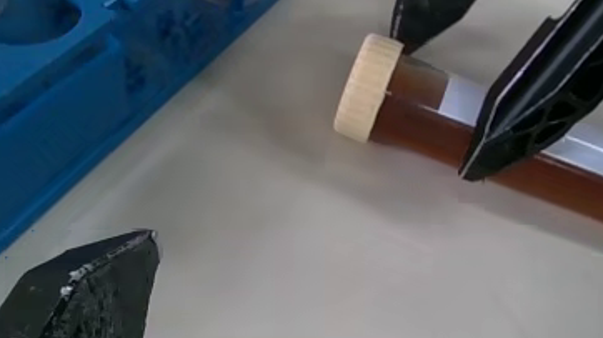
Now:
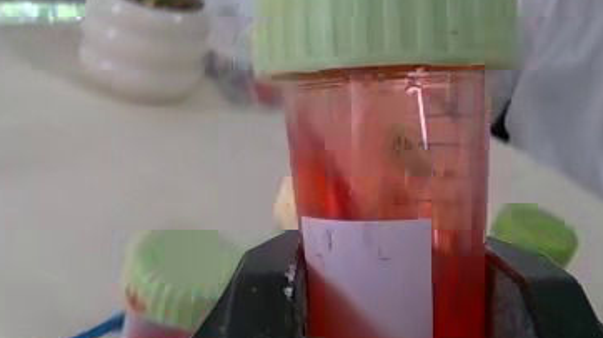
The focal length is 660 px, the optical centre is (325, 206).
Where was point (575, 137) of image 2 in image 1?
out of view
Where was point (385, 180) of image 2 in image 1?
moved
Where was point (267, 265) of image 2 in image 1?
on the gripper
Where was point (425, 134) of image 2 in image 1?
moved
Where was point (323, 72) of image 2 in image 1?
moved
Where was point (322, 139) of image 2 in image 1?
moved
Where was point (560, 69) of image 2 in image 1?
out of view
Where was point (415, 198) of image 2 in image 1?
moved
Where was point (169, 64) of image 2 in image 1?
out of view
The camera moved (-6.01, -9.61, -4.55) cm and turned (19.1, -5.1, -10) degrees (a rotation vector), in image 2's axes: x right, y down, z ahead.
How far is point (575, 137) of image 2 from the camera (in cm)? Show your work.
Match in image 1: out of view, so can't triangulate
Depth by eye ≈ 85.2 cm
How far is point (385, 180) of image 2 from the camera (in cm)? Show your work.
Match in image 1: it moved, so can't triangulate
Depth by eye ≈ 7.8 cm
